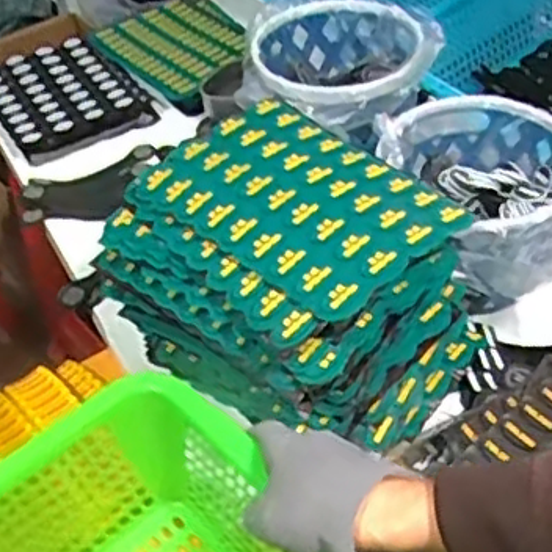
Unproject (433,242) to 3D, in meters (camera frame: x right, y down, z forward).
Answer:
(0.100, -0.021, 0.553)

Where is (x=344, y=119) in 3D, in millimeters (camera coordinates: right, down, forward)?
(62, -142, 800)

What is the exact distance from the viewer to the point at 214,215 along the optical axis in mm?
588

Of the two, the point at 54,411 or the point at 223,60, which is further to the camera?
the point at 223,60

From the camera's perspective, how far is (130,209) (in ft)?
2.06

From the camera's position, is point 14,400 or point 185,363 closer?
point 185,363

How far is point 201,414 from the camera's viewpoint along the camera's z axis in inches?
22.02

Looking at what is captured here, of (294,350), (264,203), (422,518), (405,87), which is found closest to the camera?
(422,518)

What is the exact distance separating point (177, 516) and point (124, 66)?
594 millimetres

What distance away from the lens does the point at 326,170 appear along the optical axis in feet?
2.00

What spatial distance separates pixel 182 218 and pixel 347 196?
11.2 centimetres

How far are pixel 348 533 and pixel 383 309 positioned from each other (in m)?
0.15

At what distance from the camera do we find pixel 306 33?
2.989 ft

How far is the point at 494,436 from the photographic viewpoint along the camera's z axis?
1.971 ft

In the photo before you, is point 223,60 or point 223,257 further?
point 223,60

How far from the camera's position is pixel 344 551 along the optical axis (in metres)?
0.44

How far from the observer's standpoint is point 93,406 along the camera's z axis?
0.56 meters

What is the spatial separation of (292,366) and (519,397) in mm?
194

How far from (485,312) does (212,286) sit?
0.869 feet

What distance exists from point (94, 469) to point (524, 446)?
0.958ft

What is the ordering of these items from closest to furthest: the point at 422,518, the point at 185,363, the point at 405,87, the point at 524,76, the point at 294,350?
the point at 422,518 → the point at 294,350 → the point at 185,363 → the point at 405,87 → the point at 524,76

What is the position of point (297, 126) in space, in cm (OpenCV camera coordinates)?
(1.6, -11.1, 65.5)

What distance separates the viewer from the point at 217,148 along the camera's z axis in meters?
0.64
